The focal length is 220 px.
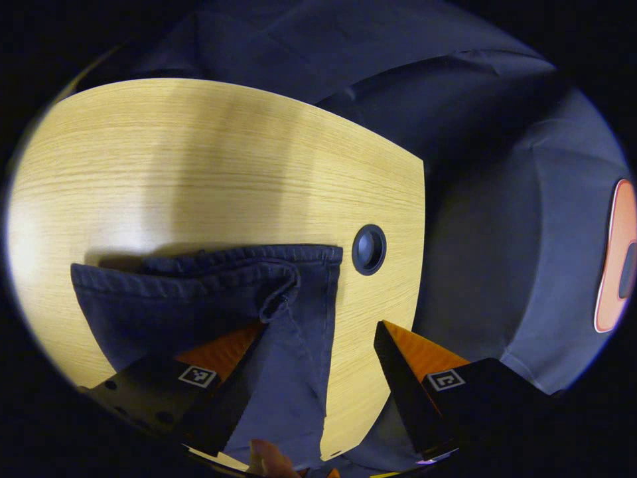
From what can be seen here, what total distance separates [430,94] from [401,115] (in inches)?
3.62

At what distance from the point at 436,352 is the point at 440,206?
0.329 metres

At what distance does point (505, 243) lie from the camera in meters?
0.222

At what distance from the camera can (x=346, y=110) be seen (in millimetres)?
414

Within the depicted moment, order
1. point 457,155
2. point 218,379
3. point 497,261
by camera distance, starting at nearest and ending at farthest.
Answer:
point 218,379 → point 497,261 → point 457,155

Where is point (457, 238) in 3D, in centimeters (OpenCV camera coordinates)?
(23.4, -0.3, 30.4)

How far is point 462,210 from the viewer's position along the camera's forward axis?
29.6 cm

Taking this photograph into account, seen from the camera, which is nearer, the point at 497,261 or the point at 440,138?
the point at 497,261

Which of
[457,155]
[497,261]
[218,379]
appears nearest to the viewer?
[218,379]

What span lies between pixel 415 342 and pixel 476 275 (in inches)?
10.22

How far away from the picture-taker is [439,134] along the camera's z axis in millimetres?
331

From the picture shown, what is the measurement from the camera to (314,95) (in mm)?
392

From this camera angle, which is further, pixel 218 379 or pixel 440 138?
pixel 440 138

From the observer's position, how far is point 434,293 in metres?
0.344

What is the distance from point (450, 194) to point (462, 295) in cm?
20.4

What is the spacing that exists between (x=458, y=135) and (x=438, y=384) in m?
0.441

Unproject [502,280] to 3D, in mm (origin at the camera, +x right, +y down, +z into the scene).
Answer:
(277, 71, 226)

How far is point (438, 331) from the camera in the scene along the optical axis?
33.0 cm

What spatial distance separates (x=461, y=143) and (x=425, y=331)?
0.436m

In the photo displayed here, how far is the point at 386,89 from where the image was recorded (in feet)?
1.046

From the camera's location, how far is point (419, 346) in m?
0.097

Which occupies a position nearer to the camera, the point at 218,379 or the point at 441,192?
the point at 218,379

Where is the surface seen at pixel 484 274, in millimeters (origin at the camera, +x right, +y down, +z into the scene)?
(261, 63, 255)
